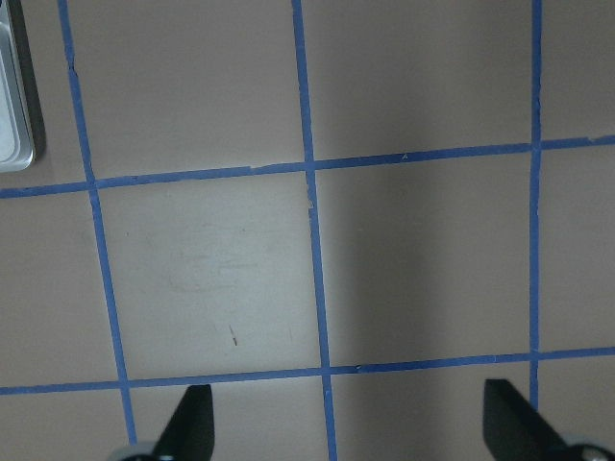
Query: Check: the surface at 176,404 nearer than 1 meter to camera?
Result: Yep
Query: Please report the distance between the lens and the surface at 410,279.
Result: 0.497 meters.
Query: please estimate depth for the surface at 134,280
Result: Somewhere near 0.506 meters.
Query: need distance the surface at 216,319 to the surface at 176,404
Result: Around 0.120 meters, point to point.
Query: Measure the straight-line distance from the surface at 40,330 to the surface at 254,419.
Result: ~0.270 meters
Query: Estimate depth: the surface at 216,319.
Result: Somewhere near 0.512 meters.
Query: how far the surface at 410,279 from the surface at 564,436
Result: Around 0.271 meters, point to point.
Query: What's the z-distance of the surface at 564,436 from the camera?
Result: Approximately 0.528 meters.
